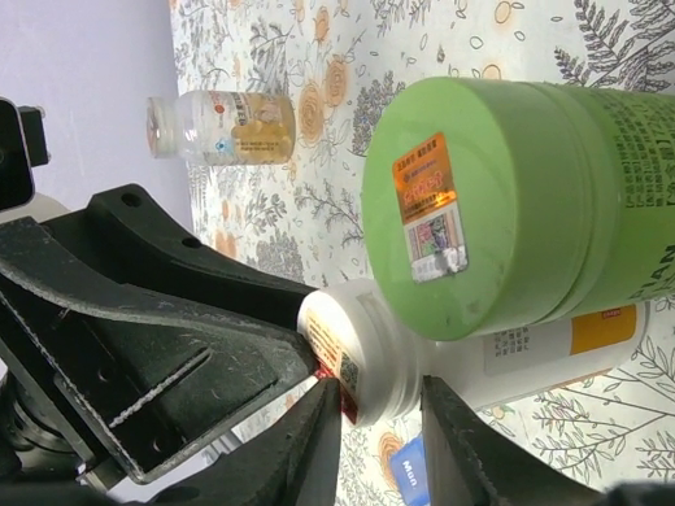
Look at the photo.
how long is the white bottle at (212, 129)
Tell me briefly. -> 9.9 cm or so.
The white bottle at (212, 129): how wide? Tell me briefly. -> The white bottle at (212, 129): about 4.7 cm.
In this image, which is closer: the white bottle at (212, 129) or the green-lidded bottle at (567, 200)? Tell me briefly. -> The green-lidded bottle is nearer.
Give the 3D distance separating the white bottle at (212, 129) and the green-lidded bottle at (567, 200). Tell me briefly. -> It comes to 33.6 cm.
